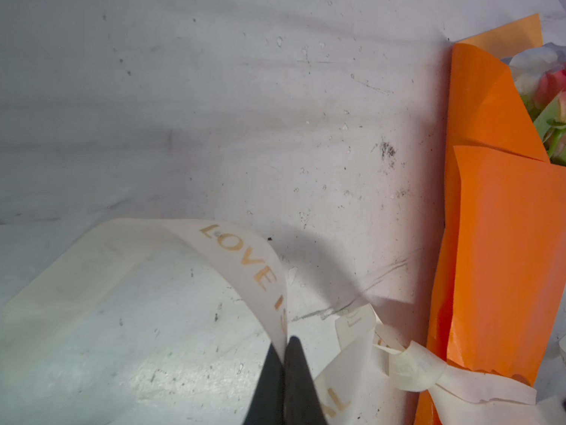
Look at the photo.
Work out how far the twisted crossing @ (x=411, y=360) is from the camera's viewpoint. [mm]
about 199 mm
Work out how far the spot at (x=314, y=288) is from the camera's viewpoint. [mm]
about 181 mm
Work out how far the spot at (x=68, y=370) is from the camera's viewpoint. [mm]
about 122 mm
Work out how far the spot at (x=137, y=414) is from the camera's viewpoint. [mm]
about 135 mm
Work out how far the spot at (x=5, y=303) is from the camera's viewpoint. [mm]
about 112 mm
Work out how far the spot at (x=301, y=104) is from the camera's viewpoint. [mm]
about 171 mm
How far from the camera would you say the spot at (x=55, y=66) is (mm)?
about 116 mm
